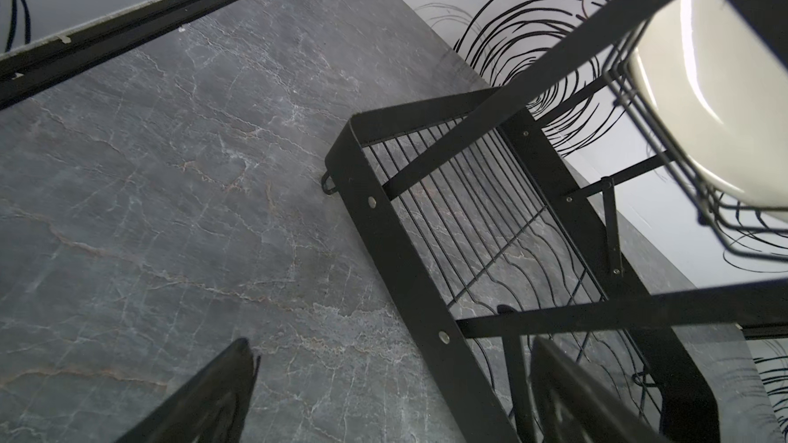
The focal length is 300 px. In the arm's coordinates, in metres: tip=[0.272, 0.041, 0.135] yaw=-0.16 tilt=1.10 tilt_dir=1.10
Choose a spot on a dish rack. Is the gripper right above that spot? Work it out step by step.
Dish rack: pixel (408, 242)
Going straight down, the gripper lands at: (283, 367)
Error right in the picture ≈ 0.050 m
Error up in the picture ≈ 0.065 m
Picture right, in the arm's axes = (cos(yaw), sin(yaw)) = (cos(-0.16), sin(-0.16)) = (0.987, -0.159)
Picture up, in the arm's axes = (-sin(yaw), cos(yaw)) = (0.159, 0.987)
Move = error right × picture right + error up × picture up = 0.050 × (0.987, -0.159) + 0.065 × (0.159, 0.987) = (0.060, 0.056) m
New position = tip + move = (0.272, 0.041) + (0.060, 0.056) = (0.332, 0.097) m
Distance to move = √(0.060² + 0.056²) = 0.082 m
Lined up (within 0.02 m)? 0.082 ≥ 0.02, so no
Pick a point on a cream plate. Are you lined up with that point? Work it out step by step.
Cream plate: pixel (716, 95)
Going straight down, the gripper lands at: (283, 367)
Error right in the picture ≈ 0.127 m
Error up in the picture ≈ 0.099 m
Picture right, in the arm's axes = (cos(yaw), sin(yaw)) = (cos(-0.16), sin(-0.16)) = (0.987, -0.159)
Picture up, in the arm's axes = (-sin(yaw), cos(yaw)) = (0.159, 0.987)
Move = error right × picture right + error up × picture up = 0.127 × (0.987, -0.159) + 0.099 × (0.159, 0.987) = (0.141, 0.078) m
New position = tip + move = (0.272, 0.041) + (0.141, 0.078) = (0.413, 0.119) m
Distance to move = √(0.141² + 0.078²) = 0.161 m
Lined up (within 0.02 m)? 0.161 ≥ 0.02, so no
